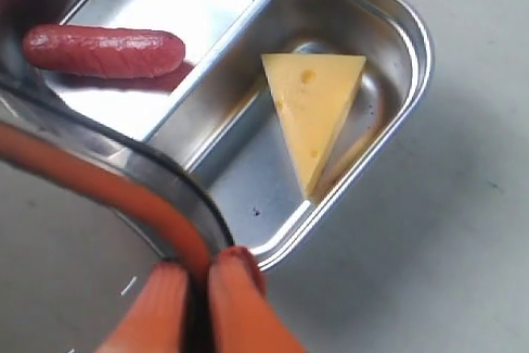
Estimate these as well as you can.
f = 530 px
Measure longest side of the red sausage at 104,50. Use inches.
3.7 in.
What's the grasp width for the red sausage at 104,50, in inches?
1.2 in.
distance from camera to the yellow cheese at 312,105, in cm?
25.8 cm.
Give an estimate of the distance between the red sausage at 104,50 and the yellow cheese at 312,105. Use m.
0.120 m.
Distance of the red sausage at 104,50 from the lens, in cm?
29.8 cm.
